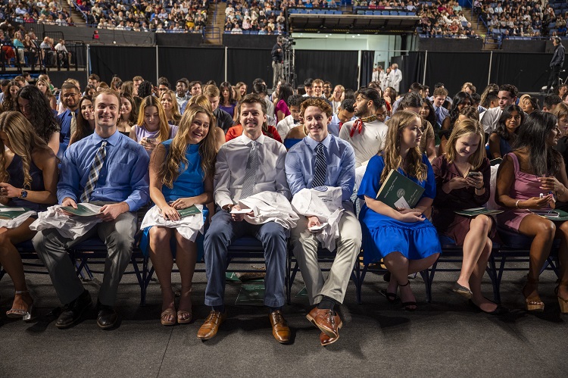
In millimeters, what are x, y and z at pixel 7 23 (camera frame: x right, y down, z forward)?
(-8567, -5133, 14312)

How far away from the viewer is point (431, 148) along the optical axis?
465 centimetres

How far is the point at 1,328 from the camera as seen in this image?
3078 mm

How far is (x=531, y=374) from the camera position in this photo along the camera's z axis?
103 inches

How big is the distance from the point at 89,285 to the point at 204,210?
4.04ft

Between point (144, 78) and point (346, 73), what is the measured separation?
746 centimetres

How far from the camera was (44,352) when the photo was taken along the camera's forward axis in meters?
2.79

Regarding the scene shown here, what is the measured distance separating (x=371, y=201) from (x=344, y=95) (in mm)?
4719

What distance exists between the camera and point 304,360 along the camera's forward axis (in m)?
2.74

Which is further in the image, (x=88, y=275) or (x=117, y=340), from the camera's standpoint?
(x=88, y=275)

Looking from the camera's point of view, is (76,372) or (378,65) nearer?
(76,372)

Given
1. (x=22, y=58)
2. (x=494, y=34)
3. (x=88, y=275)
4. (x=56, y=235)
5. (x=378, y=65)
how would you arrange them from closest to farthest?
(x=56, y=235) → (x=88, y=275) → (x=22, y=58) → (x=378, y=65) → (x=494, y=34)

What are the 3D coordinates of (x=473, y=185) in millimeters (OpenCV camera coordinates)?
(1405, -22, 3426)

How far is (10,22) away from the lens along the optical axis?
15367 millimetres

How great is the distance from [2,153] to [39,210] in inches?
18.9

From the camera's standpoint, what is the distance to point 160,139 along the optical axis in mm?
4488

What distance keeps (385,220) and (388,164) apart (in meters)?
0.42

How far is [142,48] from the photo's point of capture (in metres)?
15.9

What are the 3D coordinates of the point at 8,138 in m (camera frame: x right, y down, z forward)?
(-1.94, -0.36, 3.26)

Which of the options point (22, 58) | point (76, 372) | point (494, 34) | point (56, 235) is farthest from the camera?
point (494, 34)

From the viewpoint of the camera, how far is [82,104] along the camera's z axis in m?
4.69

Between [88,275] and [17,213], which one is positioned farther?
[88,275]

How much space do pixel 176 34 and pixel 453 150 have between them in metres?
19.0
